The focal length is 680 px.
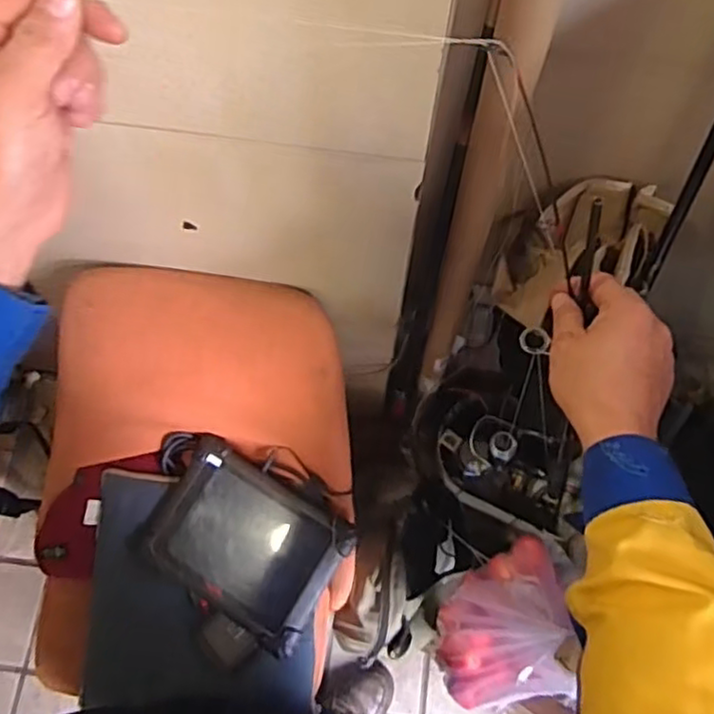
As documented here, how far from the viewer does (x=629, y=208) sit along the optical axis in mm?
849

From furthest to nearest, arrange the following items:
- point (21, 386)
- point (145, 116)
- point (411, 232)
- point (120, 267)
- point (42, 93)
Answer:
point (21, 386), point (120, 267), point (411, 232), point (145, 116), point (42, 93)

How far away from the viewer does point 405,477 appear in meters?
1.31

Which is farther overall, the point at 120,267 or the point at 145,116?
the point at 120,267

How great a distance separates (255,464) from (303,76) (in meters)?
0.72

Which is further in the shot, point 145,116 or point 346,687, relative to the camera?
point 346,687

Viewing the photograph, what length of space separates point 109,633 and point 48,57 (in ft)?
3.22

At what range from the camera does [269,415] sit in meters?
1.05

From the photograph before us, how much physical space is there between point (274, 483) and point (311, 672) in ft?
0.98

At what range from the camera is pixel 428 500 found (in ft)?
4.43

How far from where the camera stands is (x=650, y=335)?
481 millimetres

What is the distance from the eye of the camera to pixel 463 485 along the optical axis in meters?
1.37

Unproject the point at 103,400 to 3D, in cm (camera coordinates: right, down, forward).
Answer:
(-39.3, 6.7, 106.6)

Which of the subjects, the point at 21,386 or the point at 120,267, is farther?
the point at 21,386

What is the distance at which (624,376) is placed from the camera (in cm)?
46.6

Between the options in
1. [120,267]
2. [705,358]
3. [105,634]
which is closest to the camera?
[120,267]

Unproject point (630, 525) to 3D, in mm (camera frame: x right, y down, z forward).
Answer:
(167, 102, 413)

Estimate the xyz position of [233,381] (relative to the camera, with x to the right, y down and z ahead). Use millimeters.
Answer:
(-183, 36, 1017)

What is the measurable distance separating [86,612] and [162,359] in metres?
0.46

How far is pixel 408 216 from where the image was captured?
70.9 centimetres

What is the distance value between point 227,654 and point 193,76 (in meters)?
0.86

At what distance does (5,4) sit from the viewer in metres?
0.34
